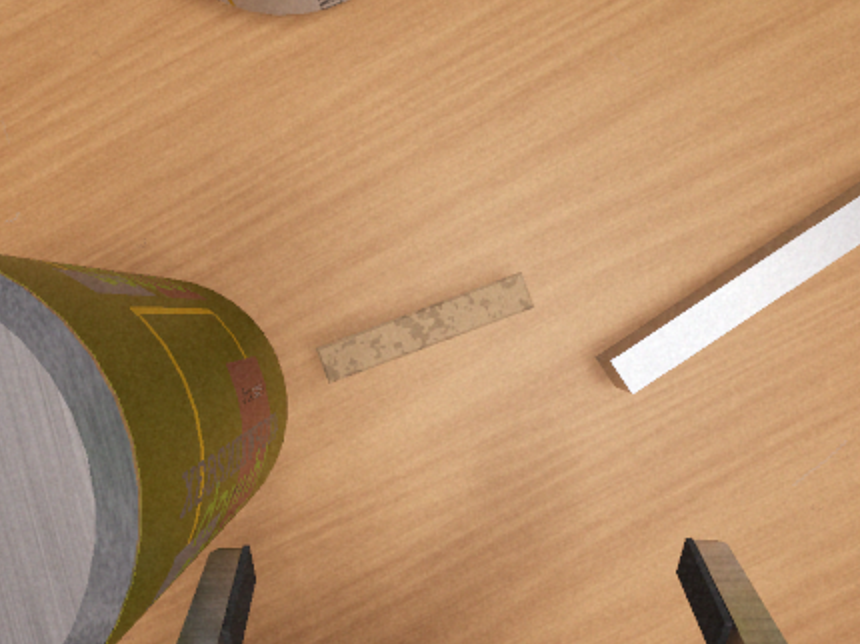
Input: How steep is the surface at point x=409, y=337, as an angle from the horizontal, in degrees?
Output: 0°.
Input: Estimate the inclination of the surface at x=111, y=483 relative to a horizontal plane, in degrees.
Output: 45°.
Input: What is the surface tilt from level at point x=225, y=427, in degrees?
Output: 90°.
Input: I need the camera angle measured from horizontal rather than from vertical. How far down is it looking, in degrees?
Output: 89°.
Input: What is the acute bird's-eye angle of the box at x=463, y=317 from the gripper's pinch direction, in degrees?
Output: 19°.
